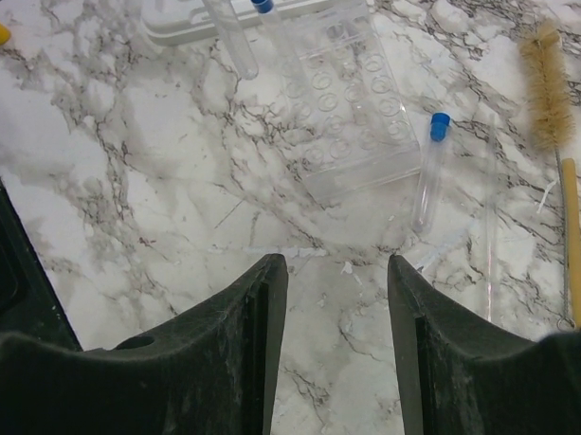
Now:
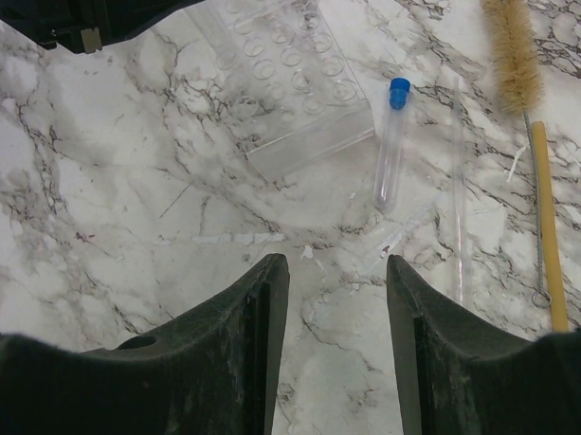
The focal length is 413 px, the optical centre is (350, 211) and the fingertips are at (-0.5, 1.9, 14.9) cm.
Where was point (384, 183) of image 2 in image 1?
[422, 208]
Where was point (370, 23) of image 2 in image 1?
[413, 61]
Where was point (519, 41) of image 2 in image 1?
[554, 83]
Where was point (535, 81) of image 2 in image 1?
[567, 121]
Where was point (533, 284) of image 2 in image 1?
[558, 311]
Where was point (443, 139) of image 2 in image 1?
[477, 170]
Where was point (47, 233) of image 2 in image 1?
[115, 236]
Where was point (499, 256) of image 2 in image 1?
[526, 282]
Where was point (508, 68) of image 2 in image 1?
[542, 108]
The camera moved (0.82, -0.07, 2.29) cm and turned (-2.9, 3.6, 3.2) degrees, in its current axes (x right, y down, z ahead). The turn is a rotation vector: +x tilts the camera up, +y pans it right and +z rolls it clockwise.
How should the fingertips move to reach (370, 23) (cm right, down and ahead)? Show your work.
In image 1: (413, 61)
Lens distortion: small, but the shift is too small to rely on once the turn is undone
Depth: about 28.6 cm
Right of the camera: about 1.4 cm
Down from the camera: about -13.2 cm
From the fingertips = (right, down, depth) - fingertips = (1.4, -13.2, 28.6) - (-0.5, 1.9, 14.9) = (1.9, -15.1, 13.7) cm
Between the fingers? no
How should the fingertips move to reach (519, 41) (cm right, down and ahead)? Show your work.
In image 1: (554, 83)
Lens distortion: small, but the shift is too small to rely on once the turn is undone
Depth: about 24.6 cm
Right of the camera: about 10.2 cm
Down from the camera: about -10.3 cm
From the fingertips = (right, down, depth) - fingertips = (10.2, -10.3, 24.6) - (-0.5, 1.9, 14.9) = (10.7, -12.2, 9.7) cm
Between the fingers? no
